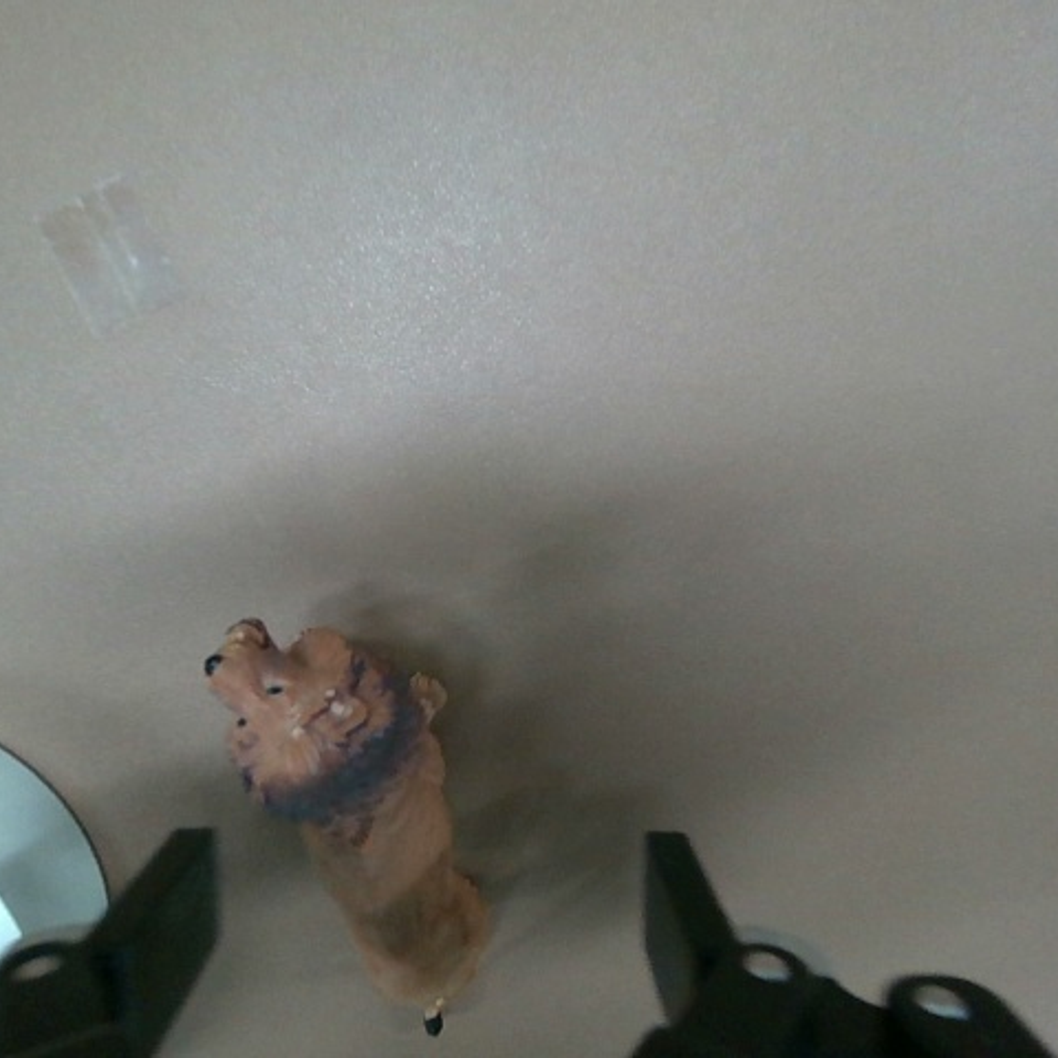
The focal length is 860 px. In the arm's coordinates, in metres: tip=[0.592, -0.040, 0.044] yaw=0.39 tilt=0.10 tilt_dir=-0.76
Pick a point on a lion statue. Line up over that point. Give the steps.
Lion statue: pixel (353, 814)
Spot straight below the gripper: (432, 848)
Gap right in the image: about -0.013 m
Gap up in the image: about 0.016 m
Image right, in the arm's axes = (cos(yaw), sin(yaw)) = (cos(0.39), sin(0.39)) = (0.925, 0.380)
Image up, in the arm's axes = (-sin(yaw), cos(yaw)) = (-0.380, 0.925)
Move = gap right * image right + gap up * image up = -0.013 * (0.925, 0.380) + 0.016 * (-0.380, 0.925) = (-0.018, 0.010) m
Goal = tip + move = (0.592, -0.040) + (-0.018, 0.010) = (0.574, -0.030) m
Length of the move = sqrt((-0.018)^2 + 0.010^2) = 0.021 m
Lined up to begin with (within 0.02 m)? 0.021 >= 0.02, so no
